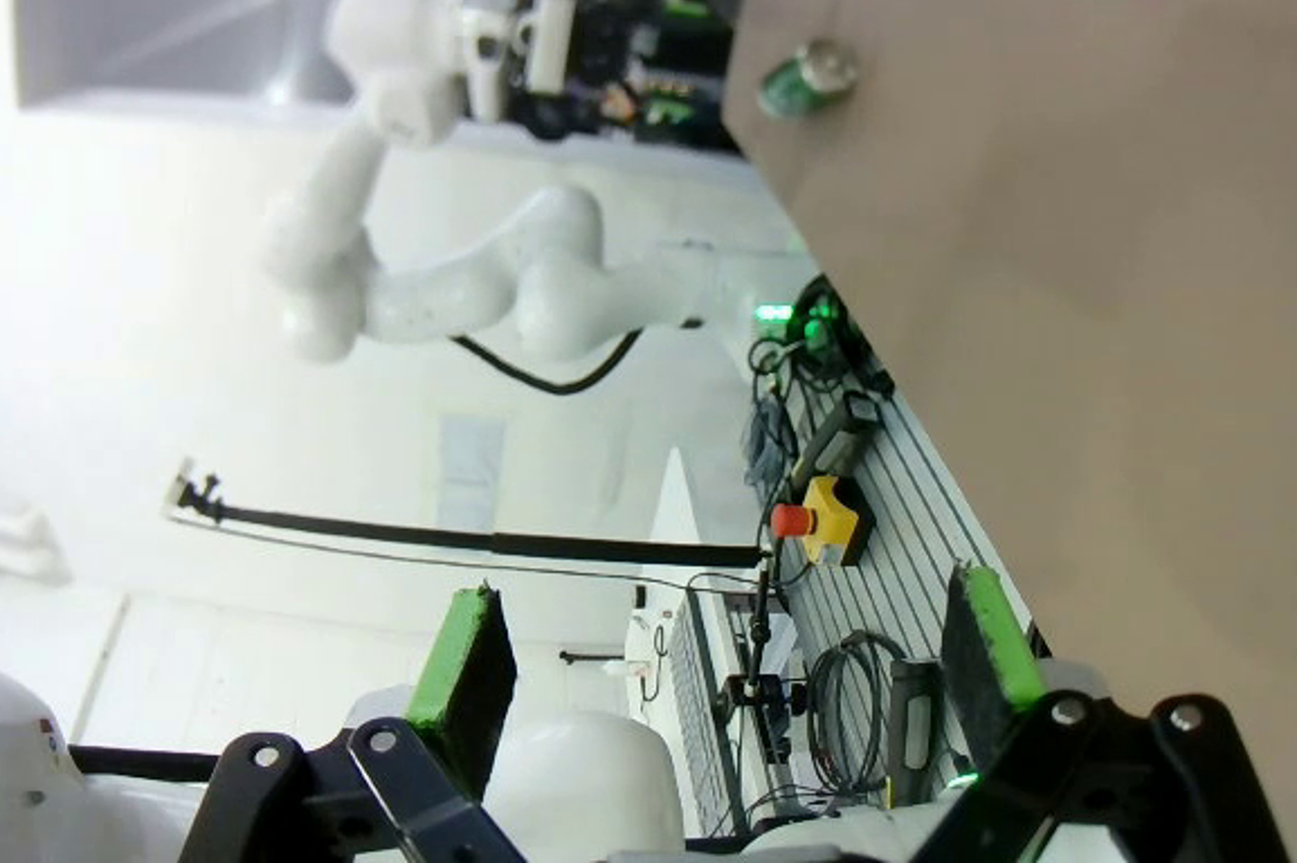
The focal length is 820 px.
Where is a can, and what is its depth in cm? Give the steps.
Location: (803, 79)
Edge pixels: (791, 57), (822, 107)
Size in pixels = √((822 − 791)² + (107 − 57)²) = 59 px
Physical size ≈ 5.4 cm
Distance = focal length × physical size / size in pixels = 820 × 5.4 / 59 = 75.1 cm
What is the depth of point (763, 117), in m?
0.95
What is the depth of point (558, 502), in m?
2.32
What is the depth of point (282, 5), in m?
1.84
